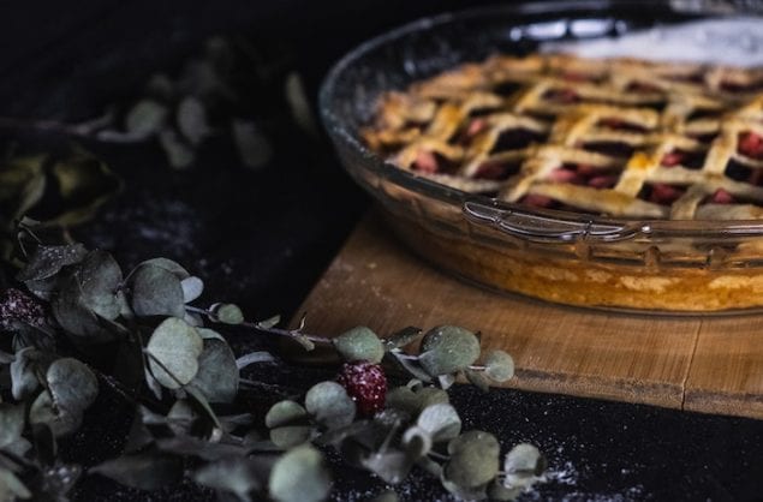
[request] Give the depth of the dried leaf @ (174,352) relative to the camera. (in centimeters) Roughly is fine.
[reply] 76
[request] What's the camera's distance to the thin stem @ (263,328) in centimeters? Roughly is fine.
[reply] 80
[request] Camera distance of the handle of glass dish @ (546,225) in centimeters? Roughly is fine.
[reply] 80
